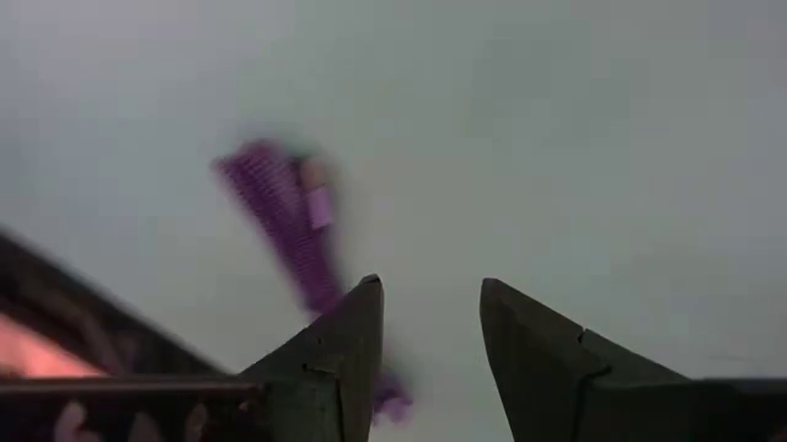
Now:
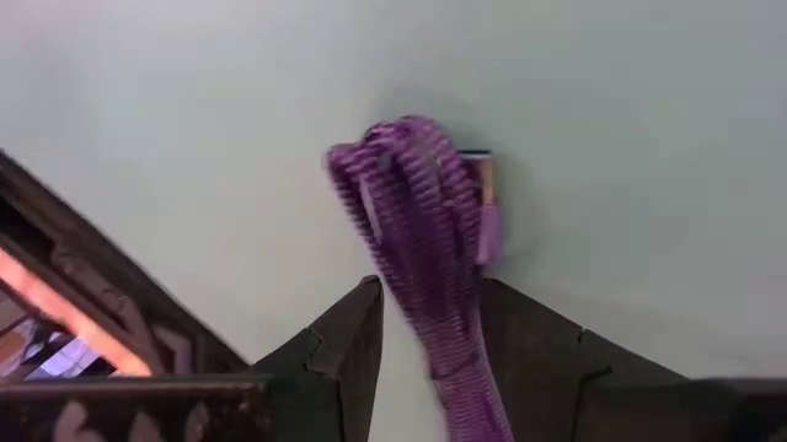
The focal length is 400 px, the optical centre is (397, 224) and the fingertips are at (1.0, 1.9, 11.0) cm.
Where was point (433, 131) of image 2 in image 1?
[279, 148]
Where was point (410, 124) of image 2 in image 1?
[265, 144]
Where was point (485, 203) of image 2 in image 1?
[309, 189]
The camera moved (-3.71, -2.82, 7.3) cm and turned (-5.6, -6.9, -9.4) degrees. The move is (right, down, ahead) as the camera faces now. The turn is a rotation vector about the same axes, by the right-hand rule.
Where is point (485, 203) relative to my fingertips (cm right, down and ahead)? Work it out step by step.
In image 1: (309, 189)
Lens distortion: small
Corrected for the turn = (309, 189) rotated by (5.6, 6.9, 9.4) degrees = (367, 140)
Disparity in x = 367 − 485 = -118 px
Pixels from centre = 367 − 397 = -30 px
Depth = (focal length × move right − pixels from centre × move ahead) / disparity = (400 × (-3.71) − (-30) × 7.3) / (-118) = (-1484 − (-219)) / (-118) = -1265 / (-118) = 10.7 cm
Right of the camera = (x − centre x) × depth / focal length = (485 − 397) × 10.7 / 400 = 2.4 cm
Down from the camera = (y − centre y) × depth / focal length = (203 − 224) × 10.7 / 400 = -0.6 cm
Offset = (right, down, depth) − fingertips = (2.4, -0.6, 10.7) − (1.0, 1.9, 11.0) = (1.4, -2.5, -0.3) cm
Would closing now pinch that exact spot? no
